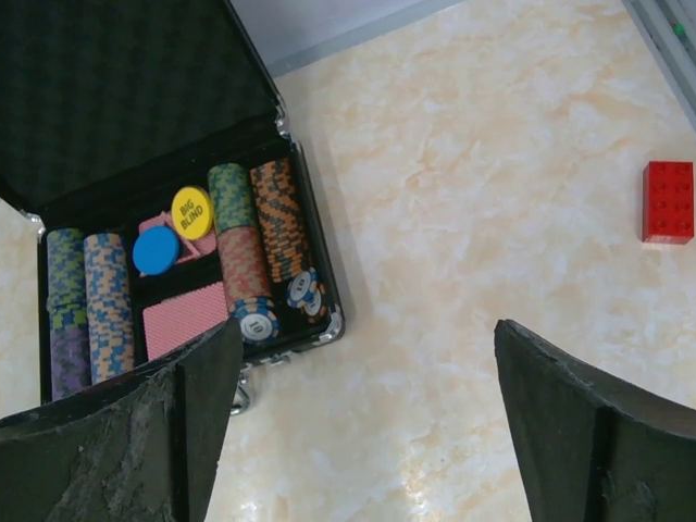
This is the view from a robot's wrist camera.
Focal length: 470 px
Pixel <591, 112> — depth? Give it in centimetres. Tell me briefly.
The distance between the lens and pixel <591, 112> is 41.1 centimetres.
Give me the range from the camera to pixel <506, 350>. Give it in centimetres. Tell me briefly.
The depth of pixel <506, 350> is 13.5 centimetres.
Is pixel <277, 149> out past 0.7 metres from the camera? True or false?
False.
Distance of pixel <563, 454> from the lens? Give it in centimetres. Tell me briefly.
Pixel <563, 454> lies at roughly 9.2 centimetres from the camera.
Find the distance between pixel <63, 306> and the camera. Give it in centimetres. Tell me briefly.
The range from the camera to pixel <63, 306> is 46.9 centimetres.
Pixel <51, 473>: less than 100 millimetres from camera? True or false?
True.
